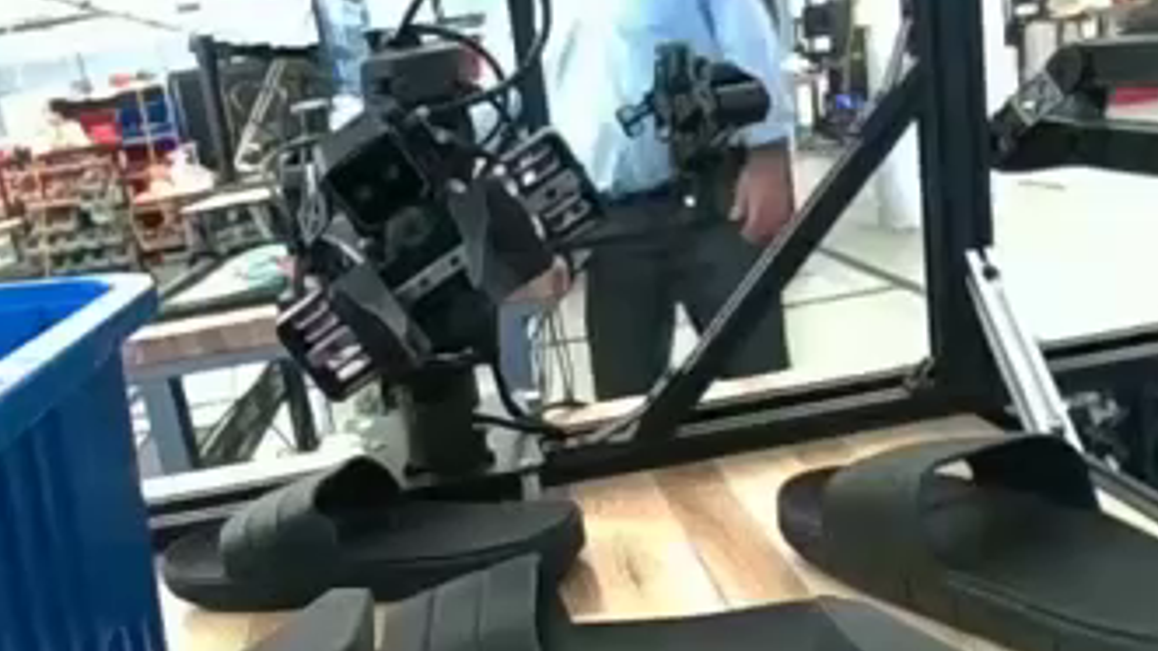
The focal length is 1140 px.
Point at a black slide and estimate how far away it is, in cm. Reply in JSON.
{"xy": [995, 551], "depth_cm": 51.4}
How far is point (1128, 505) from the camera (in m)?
0.59
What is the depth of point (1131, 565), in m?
0.48
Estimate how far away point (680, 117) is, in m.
0.58
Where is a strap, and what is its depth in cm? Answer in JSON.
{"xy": [278, 533], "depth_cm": 62.8}
